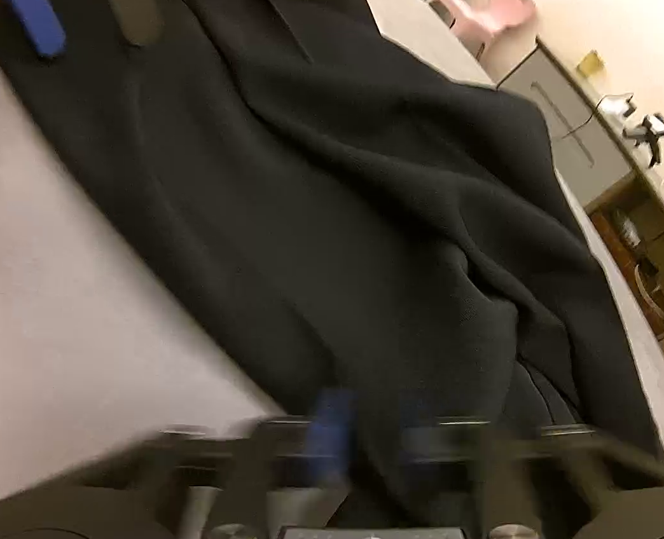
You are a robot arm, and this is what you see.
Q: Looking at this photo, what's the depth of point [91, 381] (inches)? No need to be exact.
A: Approx. 5 in
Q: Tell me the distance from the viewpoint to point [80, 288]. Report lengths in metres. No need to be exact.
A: Approx. 0.15 m
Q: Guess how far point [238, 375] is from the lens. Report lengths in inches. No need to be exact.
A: Approx. 6 in
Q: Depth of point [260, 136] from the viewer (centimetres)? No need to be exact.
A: Approx. 22 cm
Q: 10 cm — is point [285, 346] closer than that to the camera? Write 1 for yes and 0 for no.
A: 0
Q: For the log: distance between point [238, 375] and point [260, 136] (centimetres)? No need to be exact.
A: Approx. 12 cm
